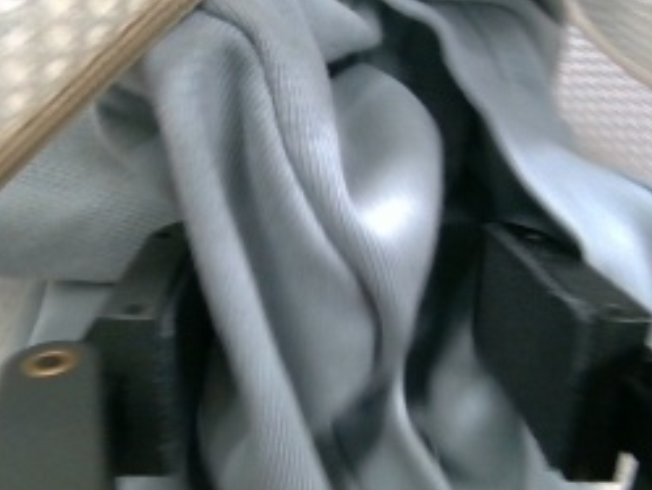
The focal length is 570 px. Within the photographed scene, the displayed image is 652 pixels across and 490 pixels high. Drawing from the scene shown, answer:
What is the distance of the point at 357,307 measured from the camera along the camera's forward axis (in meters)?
0.088

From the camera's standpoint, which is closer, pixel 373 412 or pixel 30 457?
pixel 30 457

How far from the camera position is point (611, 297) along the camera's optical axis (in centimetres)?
7.9

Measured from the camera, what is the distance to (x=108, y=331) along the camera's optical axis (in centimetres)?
7.4

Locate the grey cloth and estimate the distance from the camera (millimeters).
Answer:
(310,242), 86 millimeters

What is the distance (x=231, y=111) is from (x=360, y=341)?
0.040m

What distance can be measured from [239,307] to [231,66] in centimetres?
3.6

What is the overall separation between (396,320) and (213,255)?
3.0cm

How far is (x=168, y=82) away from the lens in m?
0.082

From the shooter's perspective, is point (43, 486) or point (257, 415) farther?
point (257, 415)

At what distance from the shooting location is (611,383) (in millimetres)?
75

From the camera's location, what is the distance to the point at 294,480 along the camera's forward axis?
0.080 meters

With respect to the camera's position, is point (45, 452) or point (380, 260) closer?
point (45, 452)

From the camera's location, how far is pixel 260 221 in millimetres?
88

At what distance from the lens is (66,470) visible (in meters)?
0.053

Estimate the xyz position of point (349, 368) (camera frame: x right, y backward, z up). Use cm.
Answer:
(0.4, -8.9, -1.9)

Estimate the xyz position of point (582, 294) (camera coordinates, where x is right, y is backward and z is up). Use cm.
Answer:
(3.5, -8.0, -0.7)
